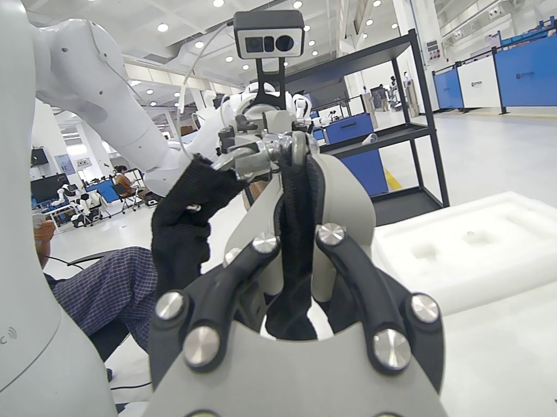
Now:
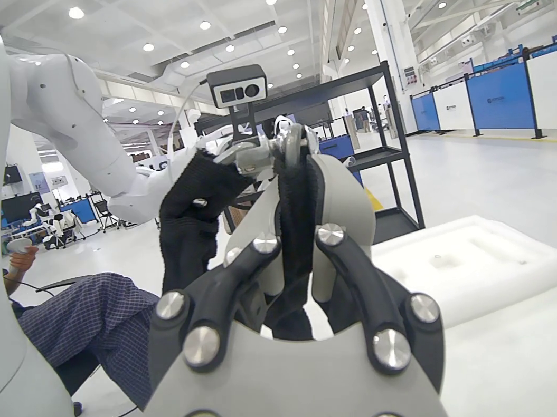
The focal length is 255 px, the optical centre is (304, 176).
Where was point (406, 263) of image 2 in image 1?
[437, 239]
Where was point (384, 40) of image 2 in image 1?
[405, 12]
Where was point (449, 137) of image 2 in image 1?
[472, 115]
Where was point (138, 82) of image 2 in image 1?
[154, 64]
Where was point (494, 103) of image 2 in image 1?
[524, 79]
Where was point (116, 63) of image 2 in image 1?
[132, 45]
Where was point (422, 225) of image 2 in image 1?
[446, 204]
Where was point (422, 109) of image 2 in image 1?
[444, 86]
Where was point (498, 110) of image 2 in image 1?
[527, 87]
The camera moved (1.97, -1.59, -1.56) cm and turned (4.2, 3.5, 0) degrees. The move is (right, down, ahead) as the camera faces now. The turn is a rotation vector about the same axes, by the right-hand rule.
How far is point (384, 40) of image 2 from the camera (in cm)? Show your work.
Match in image 1: (405, 12)
Lens distortion: too large to triangulate
Estimated depth ≈ 440.9 cm
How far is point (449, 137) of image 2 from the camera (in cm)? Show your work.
Match in image 1: (472, 115)
Lens distortion: too large to triangulate
Estimated depth ≈ 490.5 cm
